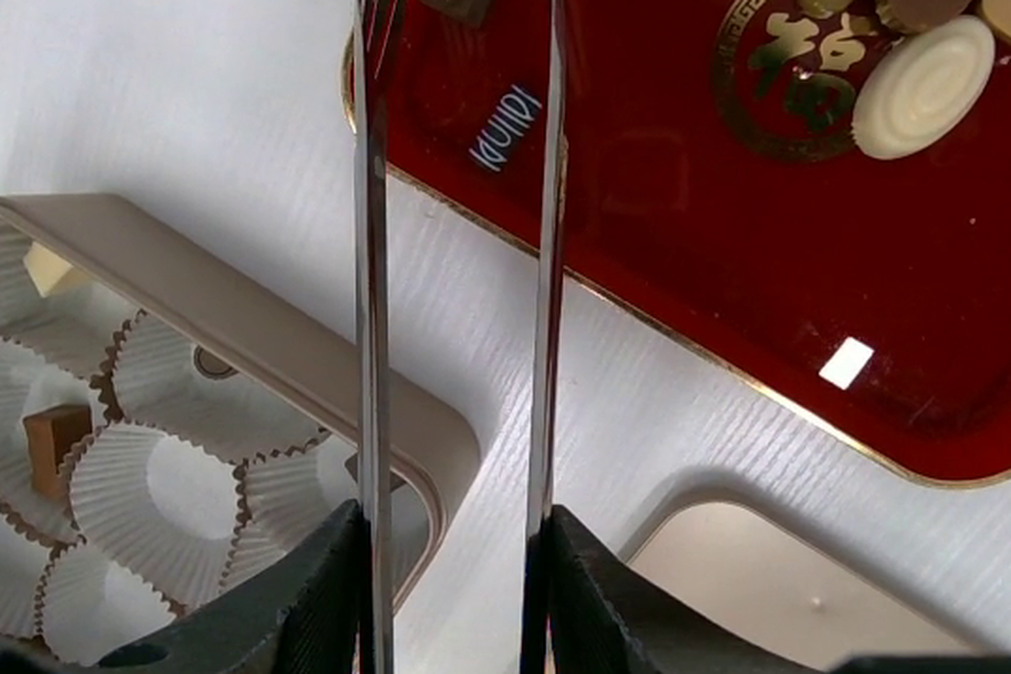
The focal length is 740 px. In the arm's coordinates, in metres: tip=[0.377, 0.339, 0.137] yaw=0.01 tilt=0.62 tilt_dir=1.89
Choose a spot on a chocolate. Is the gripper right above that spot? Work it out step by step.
Chocolate: pixel (57, 428)
Spot straight below the gripper: (530, 386)
Error right in the picture ≈ -0.179 m
Error up in the picture ≈ -0.022 m
Picture right, in the arm's axes = (cos(yaw), sin(yaw)) = (cos(0.01), sin(0.01)) = (1.000, 0.010)
Picture up, in the arm's axes = (-sin(yaw), cos(yaw)) = (-0.010, 1.000)
Move = error right × picture right + error up × picture up = -0.179 × (1.000, 0.010) + (-0.022) × (-0.010, 1.000) = (-0.179, -0.024) m
Target = tip + move = (0.377, 0.339) + (-0.179, -0.024) = (0.198, 0.315) m
Length of the move = √((-0.179)² + (-0.024)²) = 0.181 m
Lined up (within 0.02 m)? 0.181 ≥ 0.02, so no
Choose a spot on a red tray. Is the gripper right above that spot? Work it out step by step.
Red tray: pixel (731, 215)
Spot straight below the gripper: (530, 386)
Error right in the picture ≈ 0.061 m
Error up in the picture ≈ 0.058 m
Picture right, in the arm's axes = (cos(yaw), sin(yaw)) = (cos(0.01), sin(0.01)) = (1.000, 0.010)
Picture up, in the arm's axes = (-sin(yaw), cos(yaw)) = (-0.010, 1.000)
Move = error right × picture right + error up × picture up = 0.061 × (1.000, 0.010) + 0.058 × (-0.010, 1.000) = (0.060, 0.059) m
Target = tip + move = (0.377, 0.339) + (0.060, 0.059) = (0.437, 0.398) m
Length of the move = √(0.060² + 0.059²) = 0.084 m
Lined up (within 0.02 m)? 0.084 ≥ 0.02, so no
